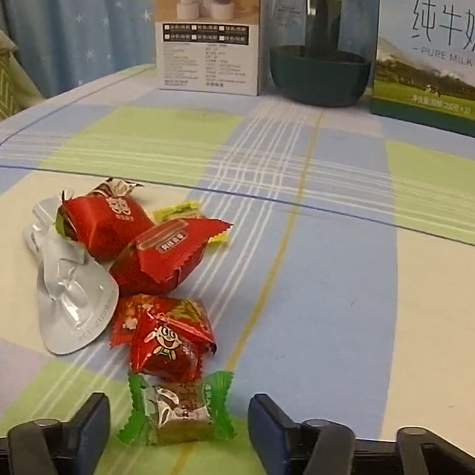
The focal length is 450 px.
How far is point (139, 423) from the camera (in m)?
0.165
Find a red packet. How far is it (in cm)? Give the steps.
Location: (161, 257)
Edge pixels: (125, 295), (196, 217)
Apparent size = √((196 - 125)² + (295 - 217)²) = 105 px
Actual size ≈ 4.9 cm
Depth = focal length · actual size / apparent size = 450 · 4.9 / 105 = 21.0 cm
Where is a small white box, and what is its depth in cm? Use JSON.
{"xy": [210, 3], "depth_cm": 45.4}
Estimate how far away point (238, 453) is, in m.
0.162
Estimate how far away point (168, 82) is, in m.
0.537
